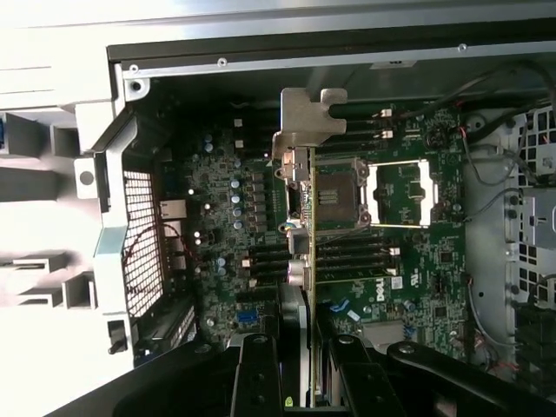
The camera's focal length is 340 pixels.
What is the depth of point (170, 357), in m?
0.095
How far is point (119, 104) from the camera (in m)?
0.194
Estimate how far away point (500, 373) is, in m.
0.370
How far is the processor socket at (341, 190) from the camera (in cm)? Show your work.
True size ≈ 7.1 cm
Edge pixels: (341, 158), (343, 229)
Size in pixels = √((343 − 341)² + (229 − 158)²) = 71 px
Depth = focal length × true size / size in pixels = 340 × 7.1 / 71 = 34.0 cm
